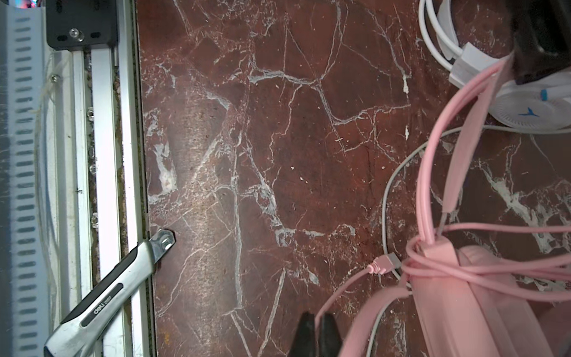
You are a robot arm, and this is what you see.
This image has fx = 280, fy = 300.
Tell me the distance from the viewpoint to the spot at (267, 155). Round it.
The spot at (267, 155) sits about 0.32 meters away.

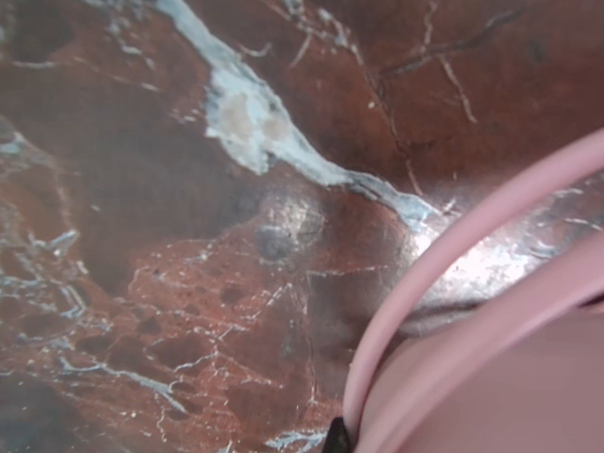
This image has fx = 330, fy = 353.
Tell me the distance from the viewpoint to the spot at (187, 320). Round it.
The spot at (187, 320) sits about 0.13 meters away.

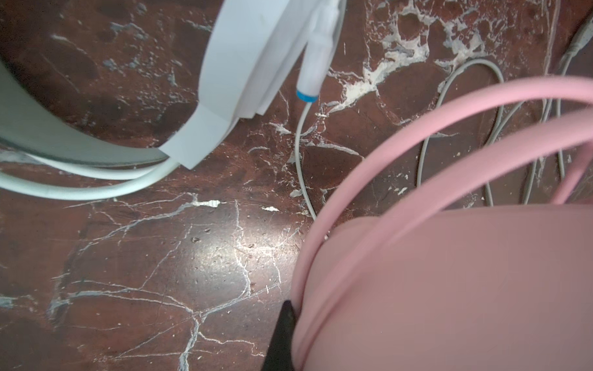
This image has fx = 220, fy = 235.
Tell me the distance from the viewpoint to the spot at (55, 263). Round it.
The spot at (55, 263) sits about 0.17 meters away.

